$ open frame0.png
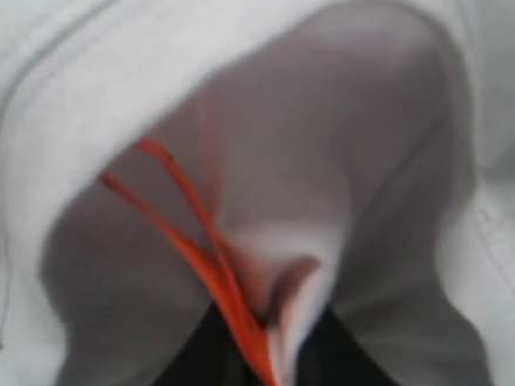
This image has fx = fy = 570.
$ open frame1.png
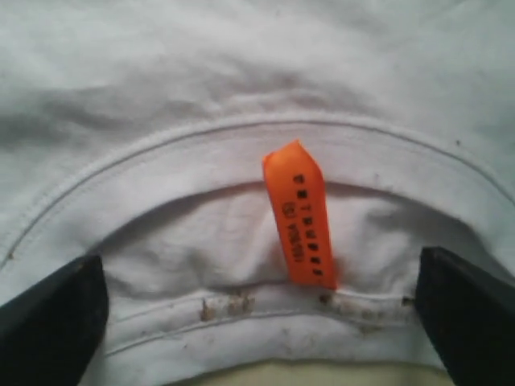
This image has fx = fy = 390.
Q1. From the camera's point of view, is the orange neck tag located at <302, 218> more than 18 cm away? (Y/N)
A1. N.

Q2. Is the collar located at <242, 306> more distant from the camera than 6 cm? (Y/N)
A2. Y.

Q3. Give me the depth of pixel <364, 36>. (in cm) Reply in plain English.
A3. Maybe 11.6 cm.

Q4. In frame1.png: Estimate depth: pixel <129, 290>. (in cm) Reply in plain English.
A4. Looks like 12.2 cm.

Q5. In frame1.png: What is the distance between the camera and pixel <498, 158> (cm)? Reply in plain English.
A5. The camera is 12.1 cm from pixel <498, 158>.

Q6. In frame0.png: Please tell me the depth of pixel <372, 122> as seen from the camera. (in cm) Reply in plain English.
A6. Approximately 11.4 cm.

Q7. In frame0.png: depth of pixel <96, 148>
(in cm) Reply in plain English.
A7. I'd say 10.6 cm.

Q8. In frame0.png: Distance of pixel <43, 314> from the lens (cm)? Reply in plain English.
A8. Pixel <43, 314> sits about 12.1 cm away.

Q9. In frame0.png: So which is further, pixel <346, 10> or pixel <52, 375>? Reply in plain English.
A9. The farther one is pixel <52, 375>.

